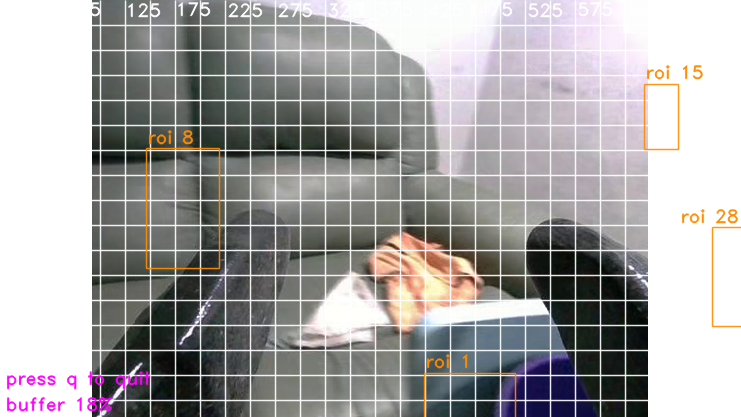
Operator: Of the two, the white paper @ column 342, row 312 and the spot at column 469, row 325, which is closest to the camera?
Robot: the spot at column 469, row 325
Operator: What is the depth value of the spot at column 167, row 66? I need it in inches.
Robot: 31.5 inches
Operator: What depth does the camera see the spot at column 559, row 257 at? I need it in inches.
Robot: 3.4 inches
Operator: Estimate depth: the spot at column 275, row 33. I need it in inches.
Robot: 34.0 inches
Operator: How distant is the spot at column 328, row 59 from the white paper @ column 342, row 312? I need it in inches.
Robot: 22.7 inches
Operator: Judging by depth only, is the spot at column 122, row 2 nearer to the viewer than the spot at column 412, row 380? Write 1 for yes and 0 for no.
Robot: 0
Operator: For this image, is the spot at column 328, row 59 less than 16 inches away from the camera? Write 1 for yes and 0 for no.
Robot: 0
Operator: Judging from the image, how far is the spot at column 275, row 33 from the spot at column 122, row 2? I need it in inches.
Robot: 11.8 inches
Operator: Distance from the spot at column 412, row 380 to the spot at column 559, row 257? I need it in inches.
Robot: 15.7 inches
